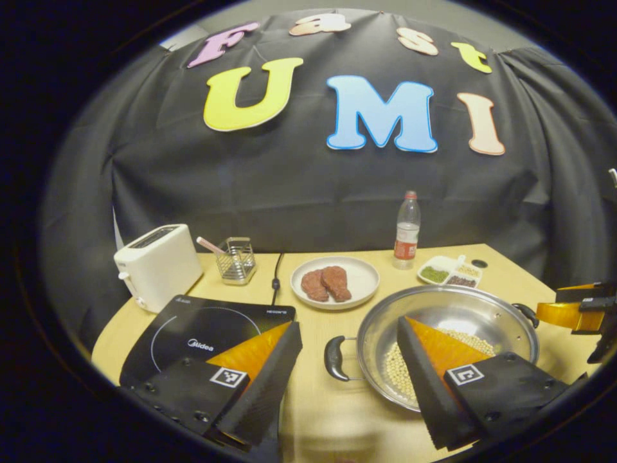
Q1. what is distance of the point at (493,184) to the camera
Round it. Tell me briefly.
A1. Around 20in.

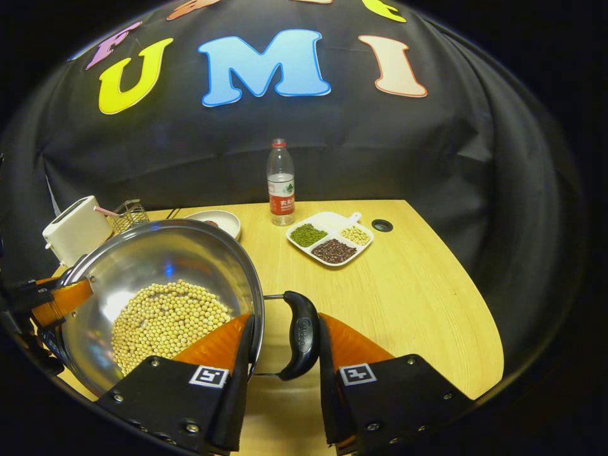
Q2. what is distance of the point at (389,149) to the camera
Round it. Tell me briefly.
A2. Around 20in.

